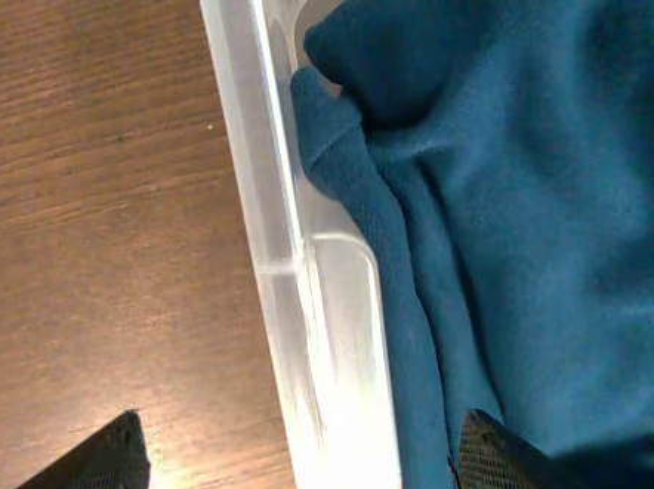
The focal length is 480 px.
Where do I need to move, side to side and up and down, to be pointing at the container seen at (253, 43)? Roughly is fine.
Left: 2 centimetres, up: 7 centimetres
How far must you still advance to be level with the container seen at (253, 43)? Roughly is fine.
15 centimetres
